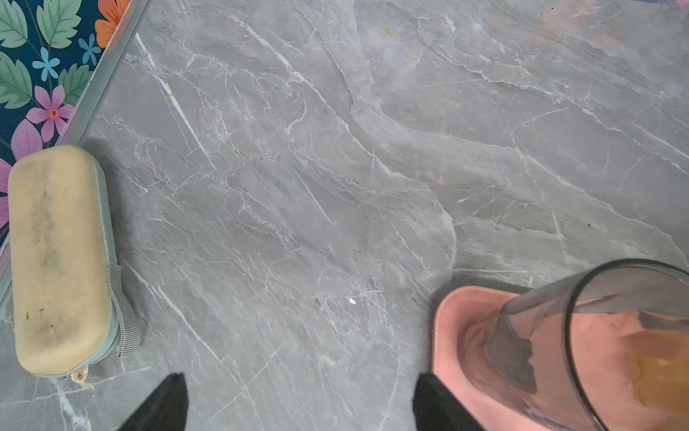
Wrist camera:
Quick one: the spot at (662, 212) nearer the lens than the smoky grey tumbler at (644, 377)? no
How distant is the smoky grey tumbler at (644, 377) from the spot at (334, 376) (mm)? The vector from the spot at (334, 376) to the smoky grey tumbler at (644, 377) has a length of 190mm.
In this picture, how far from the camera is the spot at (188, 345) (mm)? In this image, the depth of the spot at (188, 345) is roughly 264mm.
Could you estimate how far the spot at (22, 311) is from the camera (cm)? From the lens, the spot at (22, 311) is about 21.8cm away.
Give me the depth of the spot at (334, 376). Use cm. From the viewpoint of this photo, the spot at (334, 376) is 27.0cm away.
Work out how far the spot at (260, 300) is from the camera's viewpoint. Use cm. The estimated depth of the spot at (260, 300) from the camera is 28.2cm.
